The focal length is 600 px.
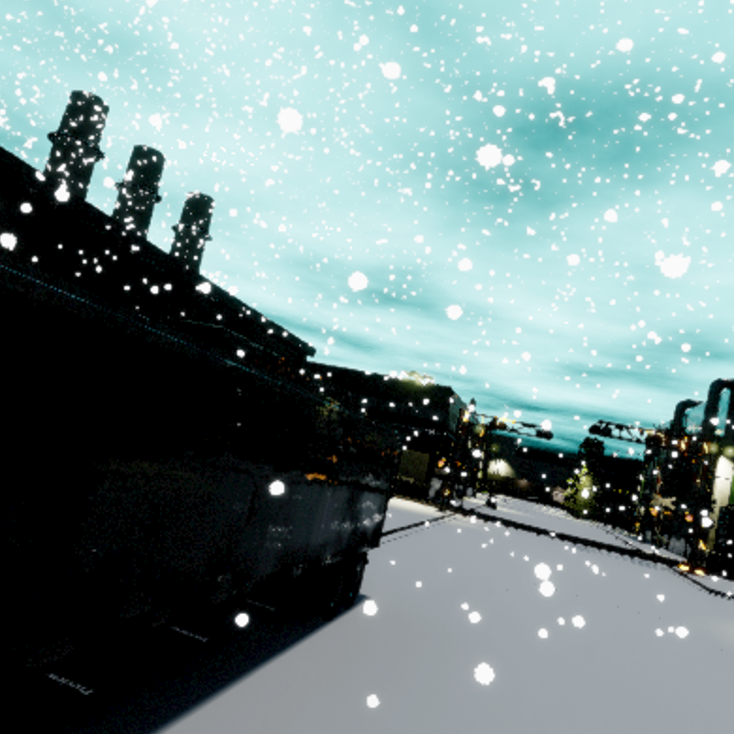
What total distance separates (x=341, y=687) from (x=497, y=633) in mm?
6343

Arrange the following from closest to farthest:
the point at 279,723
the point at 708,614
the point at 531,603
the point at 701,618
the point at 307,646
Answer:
the point at 279,723 → the point at 307,646 → the point at 531,603 → the point at 701,618 → the point at 708,614

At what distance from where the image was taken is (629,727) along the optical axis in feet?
31.7

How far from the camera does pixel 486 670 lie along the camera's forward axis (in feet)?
15.8

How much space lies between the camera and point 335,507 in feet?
35.7

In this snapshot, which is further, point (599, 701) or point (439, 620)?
point (439, 620)

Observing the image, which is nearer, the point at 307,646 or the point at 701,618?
the point at 307,646

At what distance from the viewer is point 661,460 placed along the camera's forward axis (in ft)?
252

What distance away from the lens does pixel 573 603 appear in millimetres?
20050

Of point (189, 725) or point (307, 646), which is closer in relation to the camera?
point (189, 725)

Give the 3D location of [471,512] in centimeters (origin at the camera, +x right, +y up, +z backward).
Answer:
(878, -1255, -5107)

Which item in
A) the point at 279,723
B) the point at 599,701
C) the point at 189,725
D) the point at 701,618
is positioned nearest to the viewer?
the point at 189,725

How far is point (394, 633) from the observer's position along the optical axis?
38.9ft

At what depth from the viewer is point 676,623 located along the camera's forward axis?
67.7 ft

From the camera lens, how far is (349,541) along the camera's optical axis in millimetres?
12061

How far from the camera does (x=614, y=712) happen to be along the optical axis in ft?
33.6

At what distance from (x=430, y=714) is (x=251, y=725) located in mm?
2757

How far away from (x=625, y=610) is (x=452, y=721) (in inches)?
602

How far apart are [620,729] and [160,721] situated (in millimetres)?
7118

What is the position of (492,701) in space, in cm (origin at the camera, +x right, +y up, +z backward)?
(194, -525, -942)

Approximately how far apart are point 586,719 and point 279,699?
5.10 m

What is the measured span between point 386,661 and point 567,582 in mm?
16941

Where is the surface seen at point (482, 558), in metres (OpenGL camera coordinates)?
(5.00, -8.40, -26.23)
